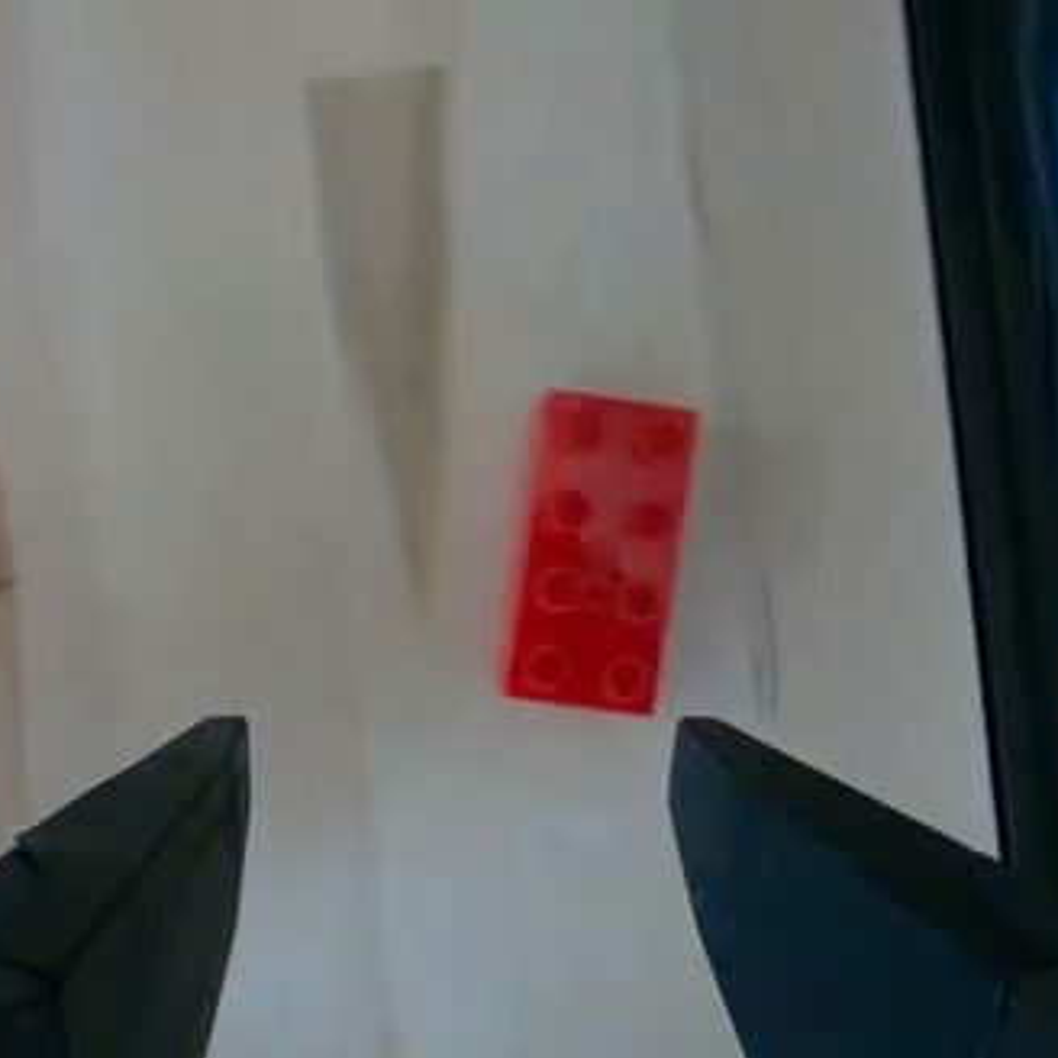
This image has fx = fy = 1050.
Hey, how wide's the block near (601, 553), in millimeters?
32 mm
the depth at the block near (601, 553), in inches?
8.4 in
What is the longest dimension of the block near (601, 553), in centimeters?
6.4 cm
